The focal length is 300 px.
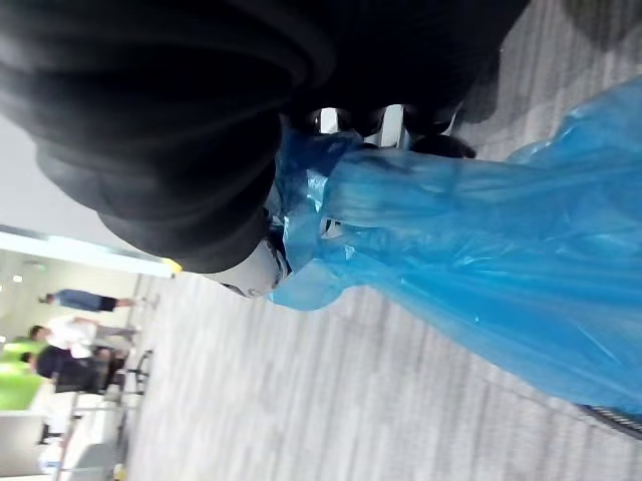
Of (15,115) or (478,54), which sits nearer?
(15,115)

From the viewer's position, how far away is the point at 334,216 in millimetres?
96

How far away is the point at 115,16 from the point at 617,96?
163 mm

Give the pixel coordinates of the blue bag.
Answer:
(482,261)

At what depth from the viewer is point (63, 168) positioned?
4.2cm

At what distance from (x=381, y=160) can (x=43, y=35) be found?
0.259 ft

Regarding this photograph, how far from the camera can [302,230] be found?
99 millimetres

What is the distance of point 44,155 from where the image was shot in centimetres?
4.1

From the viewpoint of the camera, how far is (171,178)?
44 mm

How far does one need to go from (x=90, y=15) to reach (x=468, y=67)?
0.222 ft

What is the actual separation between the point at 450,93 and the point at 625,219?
2.10 inches

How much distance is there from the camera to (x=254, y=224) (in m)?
0.07

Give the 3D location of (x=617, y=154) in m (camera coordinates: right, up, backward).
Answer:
(0.086, 0.027, -0.084)

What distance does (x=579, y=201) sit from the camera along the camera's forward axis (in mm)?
77

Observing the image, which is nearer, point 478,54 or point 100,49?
point 100,49

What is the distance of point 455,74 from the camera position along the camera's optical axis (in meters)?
0.07

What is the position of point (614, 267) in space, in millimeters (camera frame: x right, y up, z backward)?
(74, -4, -73)
